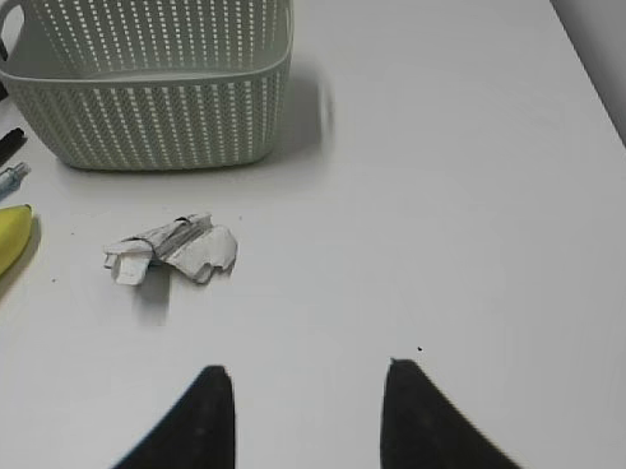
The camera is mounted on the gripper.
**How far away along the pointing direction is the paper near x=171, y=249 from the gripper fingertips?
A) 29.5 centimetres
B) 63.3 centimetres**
A) 29.5 centimetres

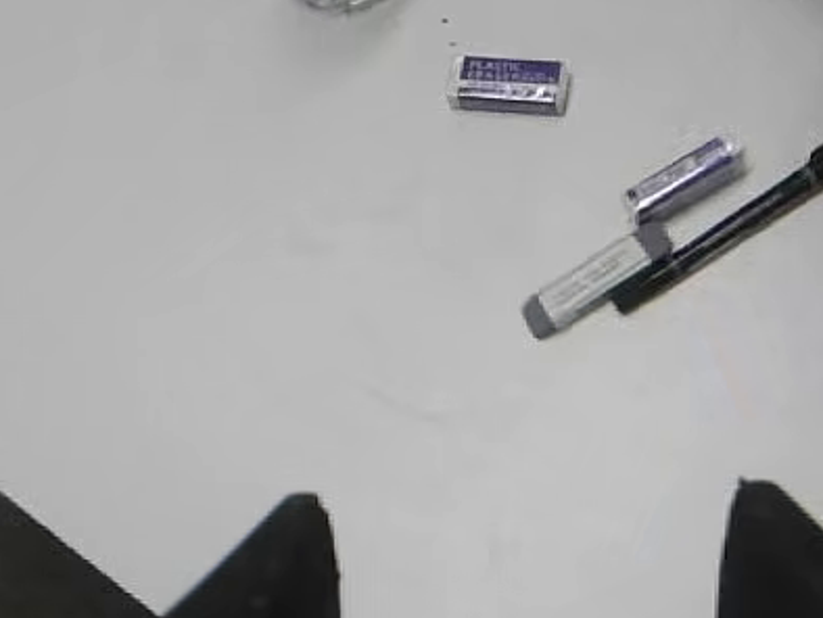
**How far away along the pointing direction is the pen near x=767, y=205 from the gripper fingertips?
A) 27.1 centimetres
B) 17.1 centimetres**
A) 27.1 centimetres

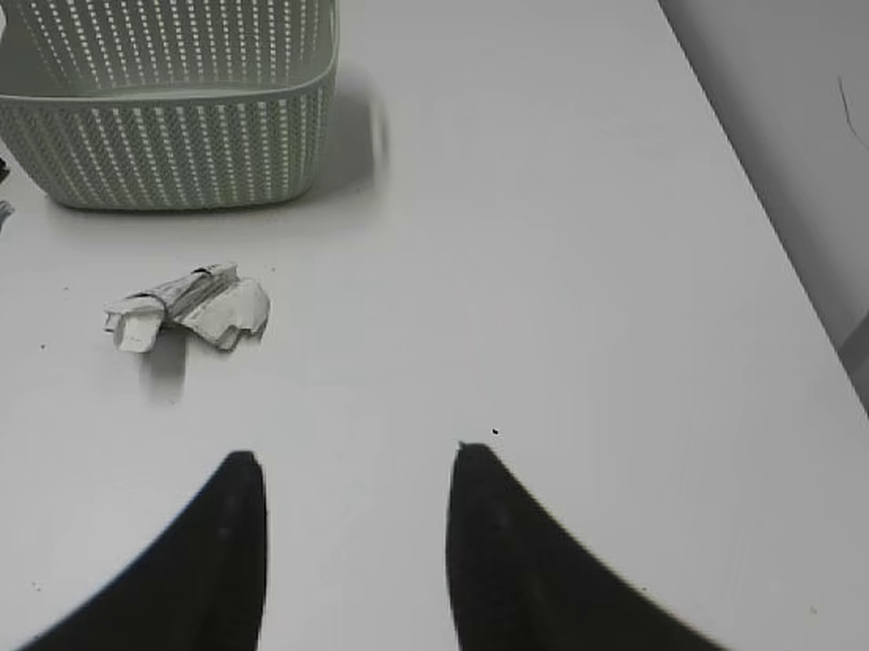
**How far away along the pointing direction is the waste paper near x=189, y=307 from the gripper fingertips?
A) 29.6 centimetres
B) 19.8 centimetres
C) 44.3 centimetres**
A) 29.6 centimetres

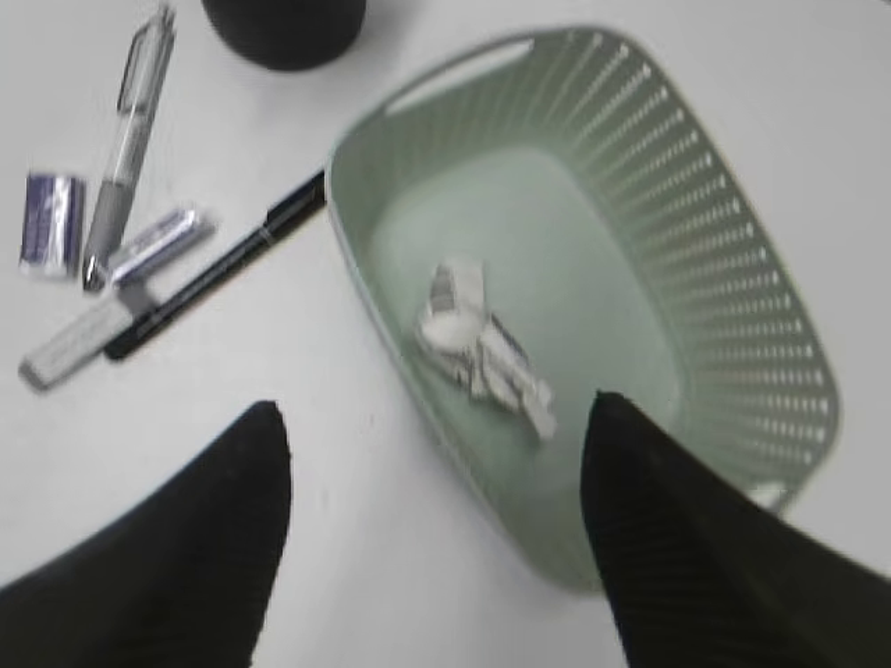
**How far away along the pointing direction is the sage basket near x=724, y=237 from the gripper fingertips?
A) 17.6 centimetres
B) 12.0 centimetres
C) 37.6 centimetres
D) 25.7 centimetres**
A) 17.6 centimetres

